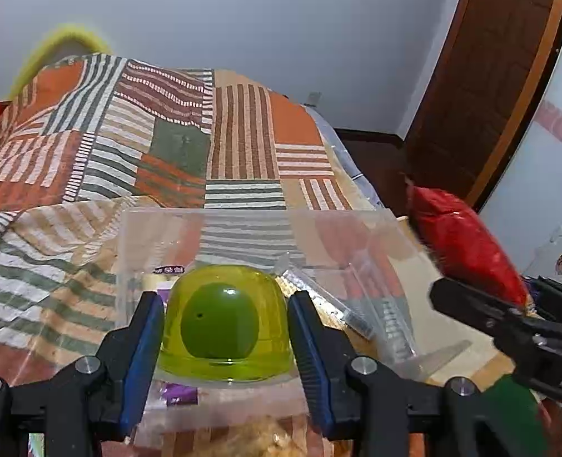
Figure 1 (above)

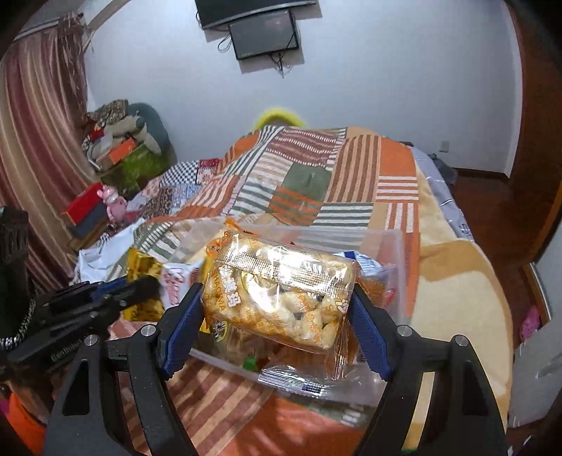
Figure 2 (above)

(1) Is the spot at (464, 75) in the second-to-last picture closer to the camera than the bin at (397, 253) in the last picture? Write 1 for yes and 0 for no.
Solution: 0
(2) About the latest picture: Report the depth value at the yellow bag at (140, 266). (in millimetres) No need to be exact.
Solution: Roughly 161 mm.
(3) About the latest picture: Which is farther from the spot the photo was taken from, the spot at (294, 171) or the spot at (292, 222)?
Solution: The spot at (294, 171).
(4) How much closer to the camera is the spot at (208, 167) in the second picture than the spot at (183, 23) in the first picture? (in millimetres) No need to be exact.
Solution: 278 mm.
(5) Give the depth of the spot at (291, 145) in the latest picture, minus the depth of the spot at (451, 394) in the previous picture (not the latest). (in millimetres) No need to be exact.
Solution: 519 mm.
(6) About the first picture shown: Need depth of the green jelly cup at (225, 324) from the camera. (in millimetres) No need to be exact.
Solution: Roughly 117 mm.
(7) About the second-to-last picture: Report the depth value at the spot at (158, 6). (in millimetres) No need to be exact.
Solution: Roughly 1131 mm.
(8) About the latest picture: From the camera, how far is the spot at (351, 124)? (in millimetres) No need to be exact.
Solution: Roughly 1275 mm.
